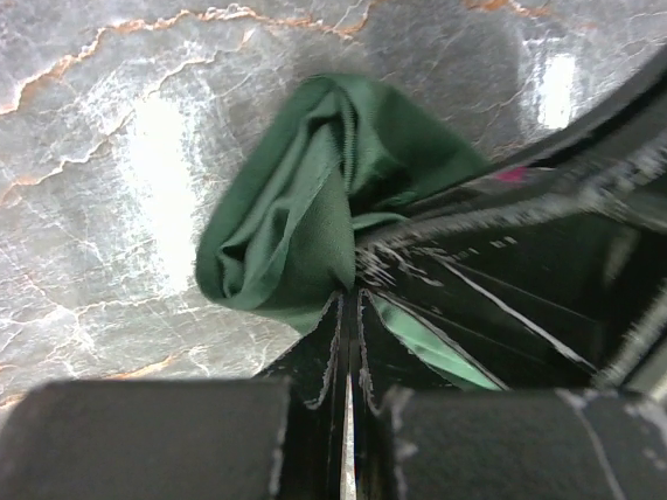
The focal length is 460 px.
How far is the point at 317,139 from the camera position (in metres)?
0.143

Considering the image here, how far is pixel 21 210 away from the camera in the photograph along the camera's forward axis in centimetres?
14.5

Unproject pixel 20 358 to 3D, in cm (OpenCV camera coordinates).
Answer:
(-10.7, 3.7, 16.1)

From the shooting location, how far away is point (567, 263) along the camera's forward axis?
97 millimetres

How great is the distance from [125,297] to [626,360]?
0.488 feet

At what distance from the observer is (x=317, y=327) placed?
0.111 metres

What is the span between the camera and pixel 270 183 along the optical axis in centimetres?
14.8

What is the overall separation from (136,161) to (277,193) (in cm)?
4.5

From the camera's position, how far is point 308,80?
143mm

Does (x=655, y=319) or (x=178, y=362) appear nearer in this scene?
(x=655, y=319)

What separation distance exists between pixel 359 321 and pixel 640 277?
6.3 cm

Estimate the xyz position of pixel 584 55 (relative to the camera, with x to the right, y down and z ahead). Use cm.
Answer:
(8.8, -6.9, 15.5)

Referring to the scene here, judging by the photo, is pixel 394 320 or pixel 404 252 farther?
pixel 394 320

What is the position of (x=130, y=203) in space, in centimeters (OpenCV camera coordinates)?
(-6.5, -1.5, 14.9)

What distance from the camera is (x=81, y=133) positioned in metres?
0.139

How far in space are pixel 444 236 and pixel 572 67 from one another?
0.092m

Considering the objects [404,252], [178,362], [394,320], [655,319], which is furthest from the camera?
[178,362]

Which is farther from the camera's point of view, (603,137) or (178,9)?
(178,9)

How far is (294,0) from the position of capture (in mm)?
135

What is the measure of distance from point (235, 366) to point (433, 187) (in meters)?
0.099

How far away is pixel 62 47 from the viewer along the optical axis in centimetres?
13.1

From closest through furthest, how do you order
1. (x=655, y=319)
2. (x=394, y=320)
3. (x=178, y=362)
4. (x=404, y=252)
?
1. (x=655, y=319)
2. (x=404, y=252)
3. (x=394, y=320)
4. (x=178, y=362)

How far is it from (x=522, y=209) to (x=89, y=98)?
125 mm
